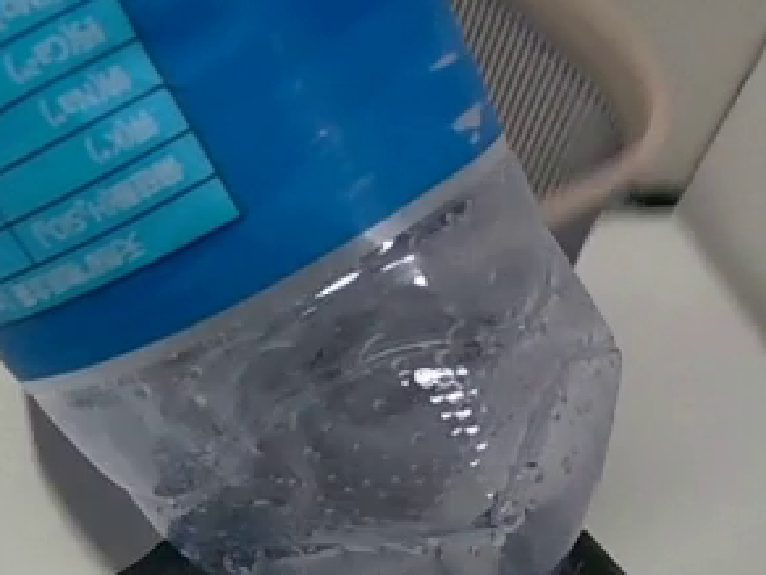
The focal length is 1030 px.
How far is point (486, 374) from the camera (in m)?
0.104
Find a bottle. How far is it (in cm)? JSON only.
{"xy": [119, 30], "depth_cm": 8.4}
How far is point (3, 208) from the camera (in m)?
0.091
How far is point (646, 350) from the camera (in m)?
0.786
